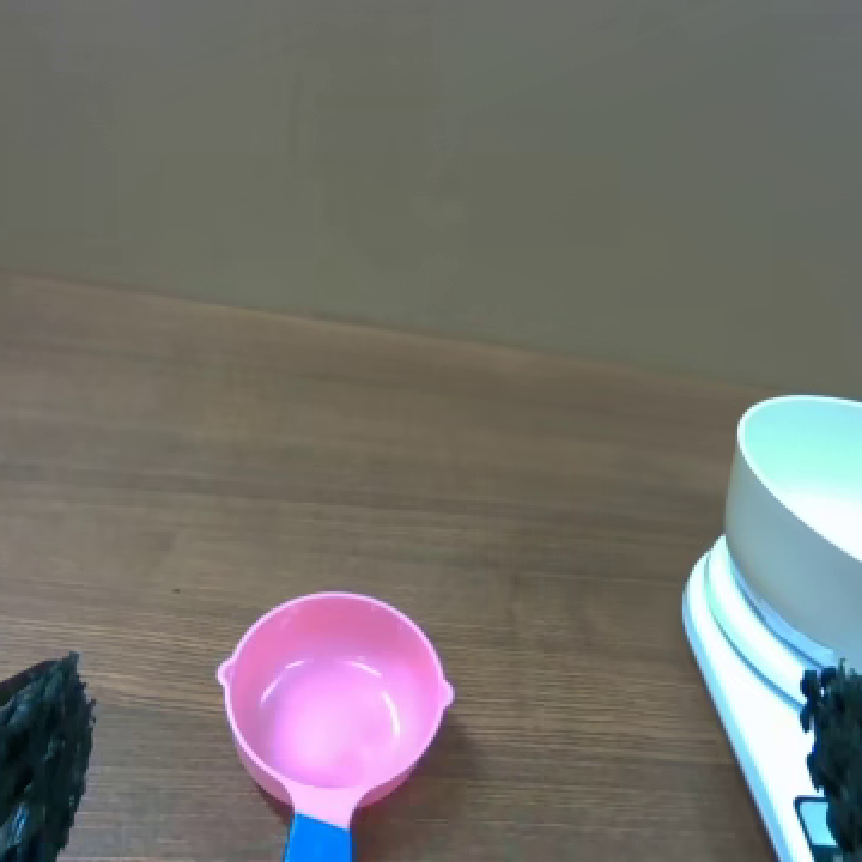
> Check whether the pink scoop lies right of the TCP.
no
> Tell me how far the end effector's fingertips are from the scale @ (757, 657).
26.1 cm
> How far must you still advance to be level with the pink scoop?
14.7 cm
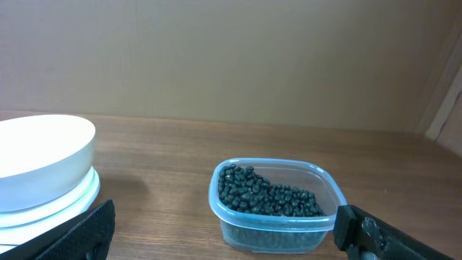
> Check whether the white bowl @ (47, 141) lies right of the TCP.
no
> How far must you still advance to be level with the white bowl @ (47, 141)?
25.3 cm
